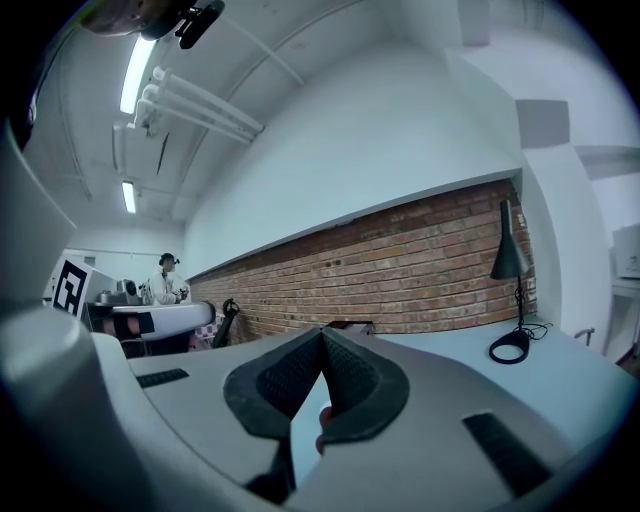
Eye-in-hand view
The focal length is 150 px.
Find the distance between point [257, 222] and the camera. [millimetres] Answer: 1204
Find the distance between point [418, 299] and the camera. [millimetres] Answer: 667
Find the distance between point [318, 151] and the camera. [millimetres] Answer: 890
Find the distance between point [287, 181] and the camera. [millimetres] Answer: 1033
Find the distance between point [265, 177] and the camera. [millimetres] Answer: 1195
